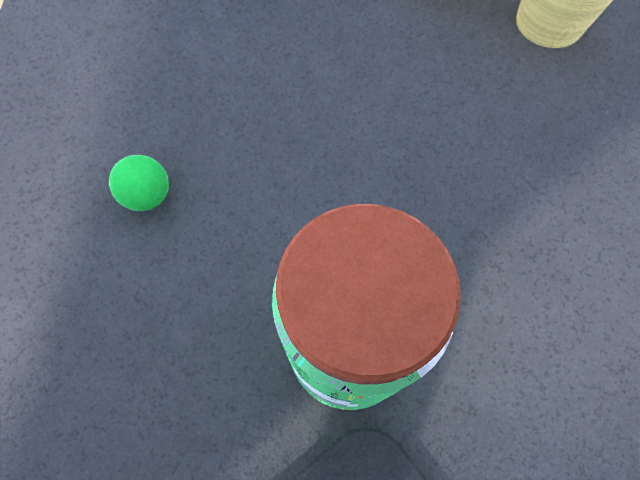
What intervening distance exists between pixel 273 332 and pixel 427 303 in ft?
0.522

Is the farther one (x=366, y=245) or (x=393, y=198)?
(x=393, y=198)

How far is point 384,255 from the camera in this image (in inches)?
7.23

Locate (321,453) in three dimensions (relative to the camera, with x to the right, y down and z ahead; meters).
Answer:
(0.001, 0.126, 0.277)

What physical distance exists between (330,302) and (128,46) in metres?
0.348

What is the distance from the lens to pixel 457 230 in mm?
341

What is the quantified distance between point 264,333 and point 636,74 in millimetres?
376

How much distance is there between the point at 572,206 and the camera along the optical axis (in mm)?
349

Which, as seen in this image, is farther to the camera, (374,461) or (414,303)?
(374,461)

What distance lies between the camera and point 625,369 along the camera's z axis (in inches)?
11.94

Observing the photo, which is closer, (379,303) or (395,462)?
(379,303)

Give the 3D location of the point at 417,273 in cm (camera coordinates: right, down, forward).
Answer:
(3.8, 1.3, 18.1)

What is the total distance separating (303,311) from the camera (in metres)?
0.175

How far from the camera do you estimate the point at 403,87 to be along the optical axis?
392 millimetres

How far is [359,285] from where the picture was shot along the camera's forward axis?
0.587 feet

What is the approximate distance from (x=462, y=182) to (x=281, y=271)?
0.727ft

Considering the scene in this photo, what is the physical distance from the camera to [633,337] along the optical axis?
0.311m
